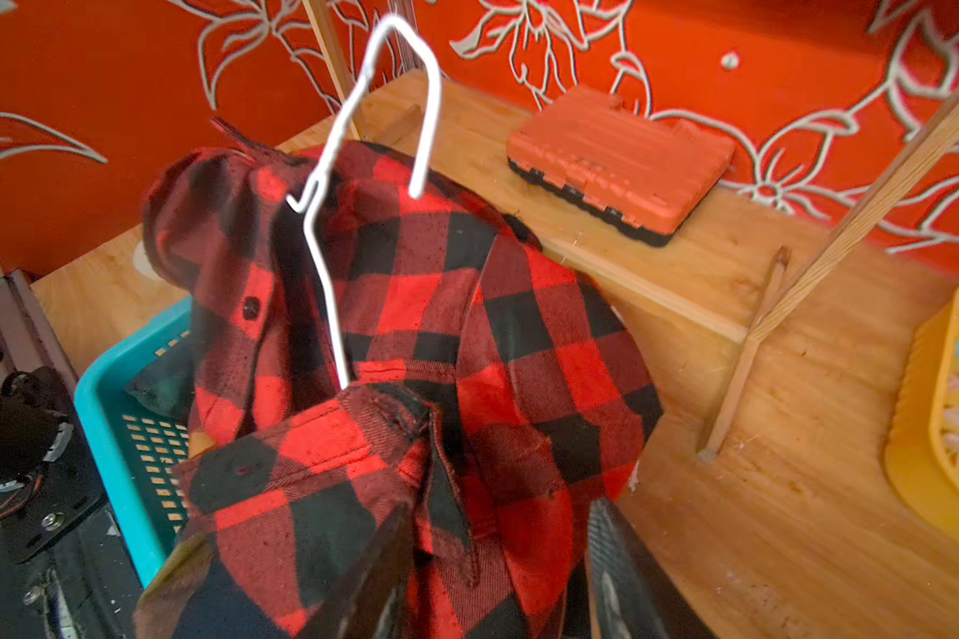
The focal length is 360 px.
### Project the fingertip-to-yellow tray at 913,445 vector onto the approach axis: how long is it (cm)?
The fingertips would come level with the yellow tray at 913,445 after a forward move of 15.5 cm.

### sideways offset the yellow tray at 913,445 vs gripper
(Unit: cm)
With respect to the gripper tips, the lateral displacement of the yellow tray at 913,445 is 32.7 cm right.

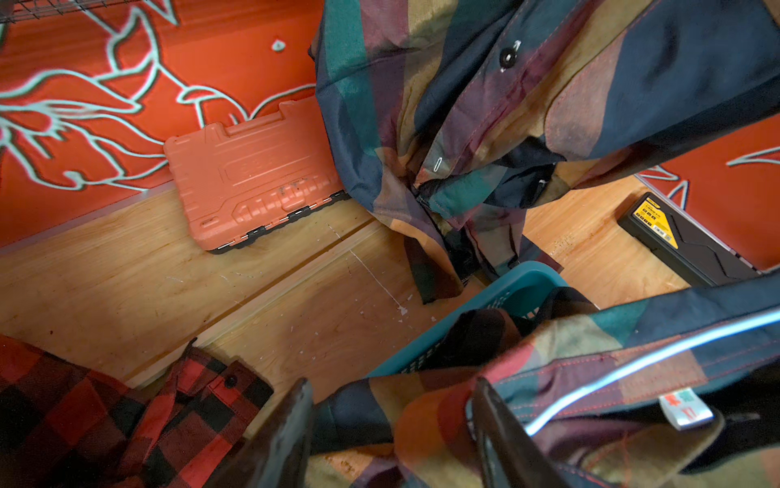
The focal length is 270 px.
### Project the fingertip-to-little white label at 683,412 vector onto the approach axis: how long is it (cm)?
The fingertips would come level with the little white label at 683,412 after a forward move of 1.4 cm.

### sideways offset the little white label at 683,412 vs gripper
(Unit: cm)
With respect to the gripper tips, the lateral displacement of the little white label at 683,412 is 13.0 cm right.

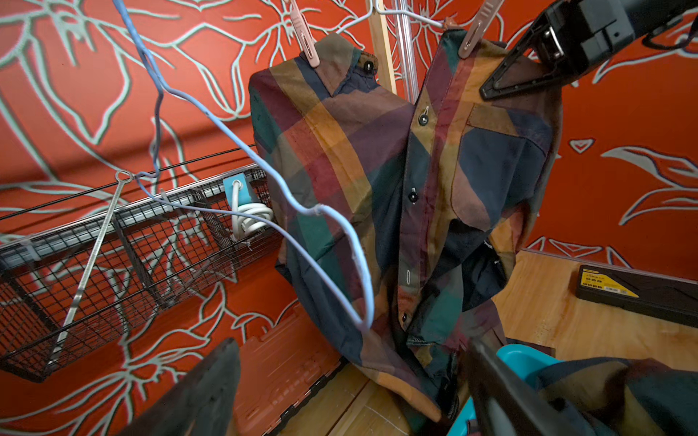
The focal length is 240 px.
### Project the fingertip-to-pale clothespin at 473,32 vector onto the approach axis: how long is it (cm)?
The fingertips would come level with the pale clothespin at 473,32 after a forward move of 26.0 cm.

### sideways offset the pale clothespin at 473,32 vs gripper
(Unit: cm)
With respect to the gripper tips, the lateral displacement of the pale clothespin at 473,32 is 13.3 cm right.

